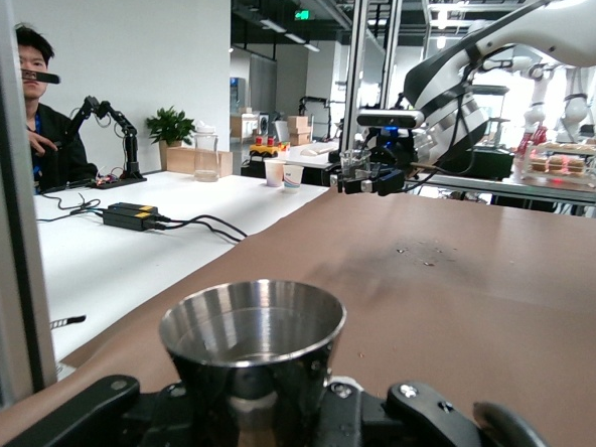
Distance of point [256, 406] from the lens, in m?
It's roughly 0.088 meters from the lens.
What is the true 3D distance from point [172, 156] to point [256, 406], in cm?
That's roughly 156.4 centimeters.
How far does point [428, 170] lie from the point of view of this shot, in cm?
Approximately 62.0 centimeters.
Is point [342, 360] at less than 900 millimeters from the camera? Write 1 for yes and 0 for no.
1
